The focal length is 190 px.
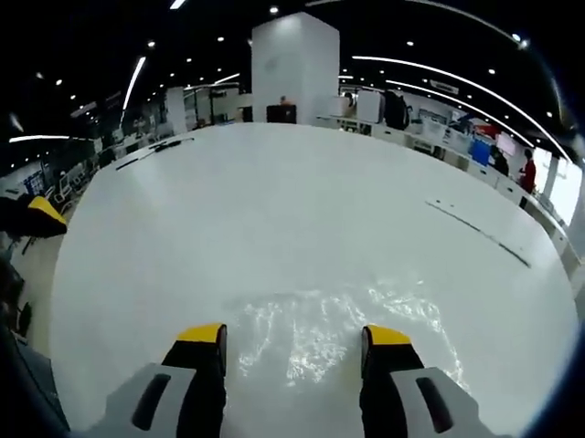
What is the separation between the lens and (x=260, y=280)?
6.30 inches

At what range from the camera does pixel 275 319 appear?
13.1 cm

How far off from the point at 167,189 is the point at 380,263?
0.379 m

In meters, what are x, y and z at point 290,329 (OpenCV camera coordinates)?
(-0.003, 0.071, 0.125)

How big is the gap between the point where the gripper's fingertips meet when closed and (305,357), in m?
0.035

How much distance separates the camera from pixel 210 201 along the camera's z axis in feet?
0.884

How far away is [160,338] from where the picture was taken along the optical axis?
0.106m

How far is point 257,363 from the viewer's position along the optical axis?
0.339 feet

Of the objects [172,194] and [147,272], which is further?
[172,194]

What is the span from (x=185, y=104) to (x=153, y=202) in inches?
243.24

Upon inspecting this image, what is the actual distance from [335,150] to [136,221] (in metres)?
0.527

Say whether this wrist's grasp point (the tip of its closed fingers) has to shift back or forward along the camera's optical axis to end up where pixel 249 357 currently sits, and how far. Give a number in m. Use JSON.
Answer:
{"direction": "back", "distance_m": 0.021}

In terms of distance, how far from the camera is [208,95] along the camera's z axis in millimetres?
4286

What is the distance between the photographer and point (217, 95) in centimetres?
434.8

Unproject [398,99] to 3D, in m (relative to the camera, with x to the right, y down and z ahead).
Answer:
(1.230, -1.559, 1.630)

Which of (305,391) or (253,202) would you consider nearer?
(305,391)

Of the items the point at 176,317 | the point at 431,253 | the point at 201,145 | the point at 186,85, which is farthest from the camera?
the point at 186,85

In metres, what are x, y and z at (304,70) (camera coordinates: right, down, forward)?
(0.131, -2.000, 1.765)

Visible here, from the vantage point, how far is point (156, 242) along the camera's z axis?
19.2 centimetres

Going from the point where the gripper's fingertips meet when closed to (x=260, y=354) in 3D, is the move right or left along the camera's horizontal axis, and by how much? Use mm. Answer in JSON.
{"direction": "left", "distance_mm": 34}

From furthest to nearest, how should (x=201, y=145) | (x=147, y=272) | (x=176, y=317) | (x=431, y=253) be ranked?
(x=201, y=145)
(x=431, y=253)
(x=147, y=272)
(x=176, y=317)

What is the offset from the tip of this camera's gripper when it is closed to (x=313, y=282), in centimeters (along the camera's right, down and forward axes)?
(0.6, -1.1, 3.3)

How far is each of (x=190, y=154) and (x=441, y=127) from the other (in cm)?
225.8

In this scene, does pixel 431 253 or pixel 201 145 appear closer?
pixel 431 253

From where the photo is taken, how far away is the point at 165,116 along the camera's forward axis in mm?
3924

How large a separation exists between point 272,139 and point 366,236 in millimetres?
574

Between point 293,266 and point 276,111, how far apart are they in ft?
8.080
